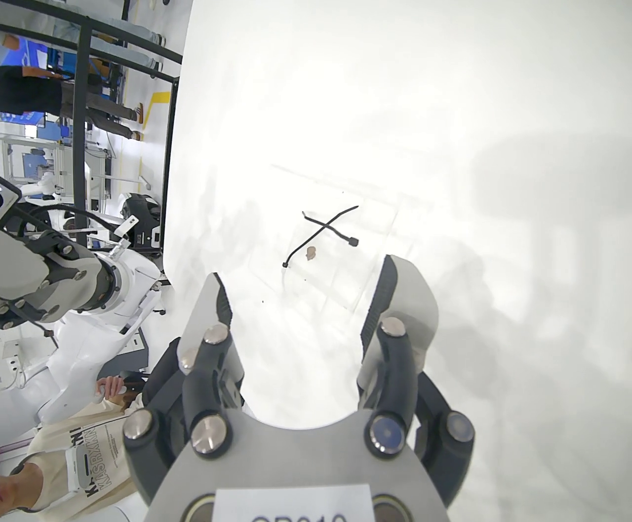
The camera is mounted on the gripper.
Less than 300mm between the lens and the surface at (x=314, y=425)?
yes
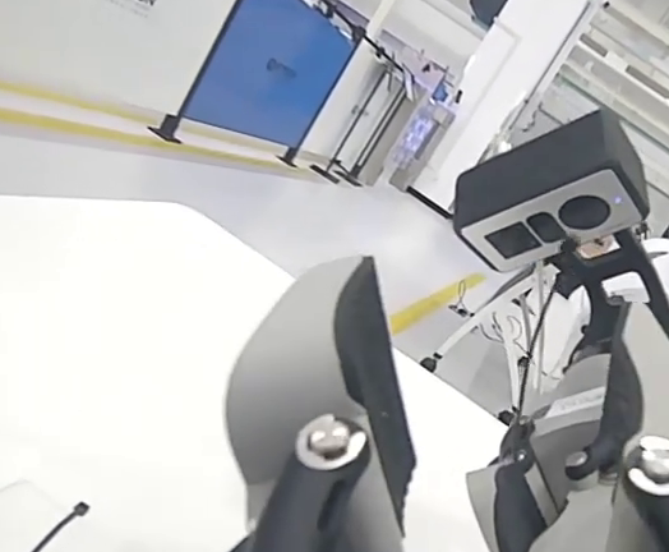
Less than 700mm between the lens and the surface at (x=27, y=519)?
yes
